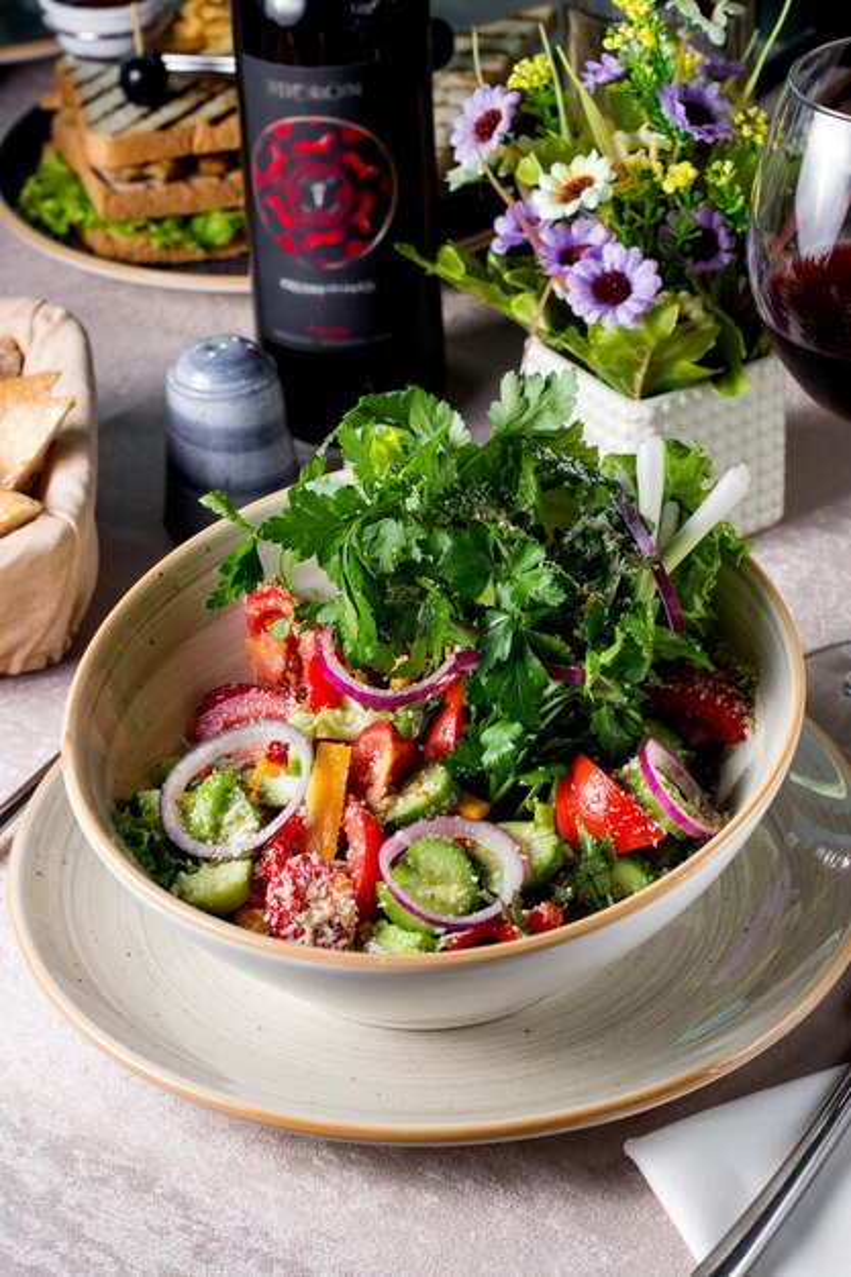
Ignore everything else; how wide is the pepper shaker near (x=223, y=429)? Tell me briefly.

0.048m wide.

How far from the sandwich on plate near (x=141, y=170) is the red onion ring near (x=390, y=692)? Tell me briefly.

My estimate is 0.491m.

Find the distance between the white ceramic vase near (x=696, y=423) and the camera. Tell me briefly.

The white ceramic vase near (x=696, y=423) sits about 1.006m away.

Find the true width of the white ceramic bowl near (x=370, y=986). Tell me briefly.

Approximately 0.207m.

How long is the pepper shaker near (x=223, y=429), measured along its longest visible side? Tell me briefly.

About 0.073m, I think.

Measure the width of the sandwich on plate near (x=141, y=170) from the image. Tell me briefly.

0.094m or so.

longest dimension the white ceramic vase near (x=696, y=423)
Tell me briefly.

Around 0.104m long.

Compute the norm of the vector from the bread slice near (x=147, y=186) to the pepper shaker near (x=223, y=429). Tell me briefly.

It comes to 0.246m.

